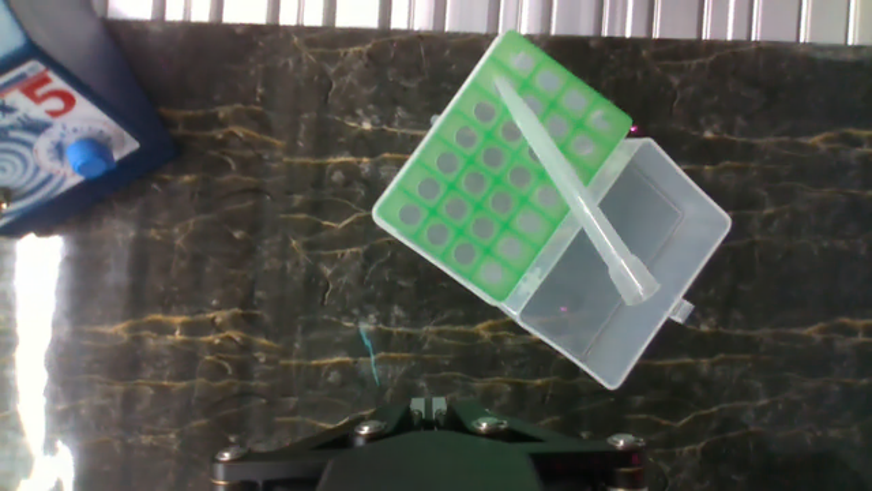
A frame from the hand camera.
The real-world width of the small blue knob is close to 2.3 centimetres.
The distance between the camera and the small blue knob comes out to 35.8 centimetres.
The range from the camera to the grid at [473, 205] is 32.5 centimetres.
